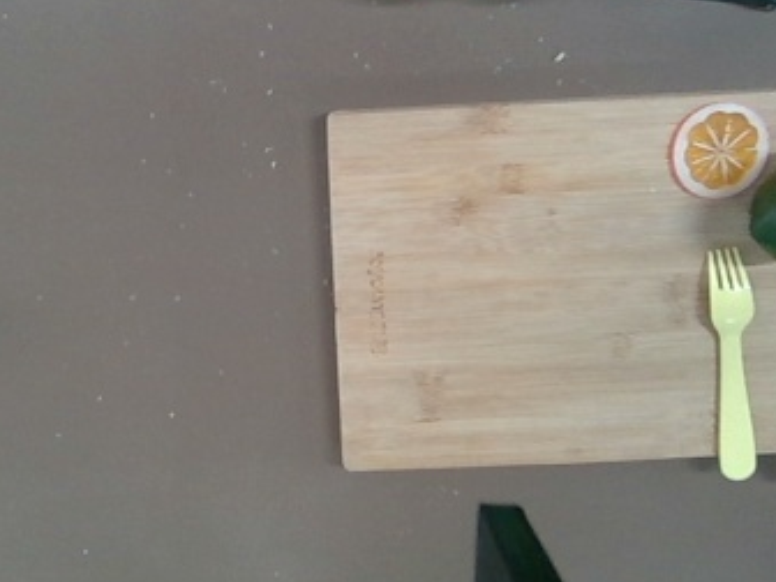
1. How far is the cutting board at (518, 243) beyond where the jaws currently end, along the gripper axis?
385 millimeters
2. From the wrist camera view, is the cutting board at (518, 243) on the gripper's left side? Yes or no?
no
